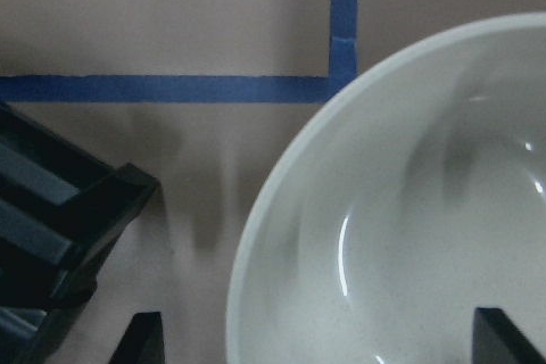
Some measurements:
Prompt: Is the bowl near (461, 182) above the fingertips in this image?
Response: yes

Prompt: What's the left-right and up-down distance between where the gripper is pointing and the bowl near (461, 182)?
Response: 2.1 inches to the right / 1.5 inches up

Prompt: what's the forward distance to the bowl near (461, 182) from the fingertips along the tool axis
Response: 1.3 inches

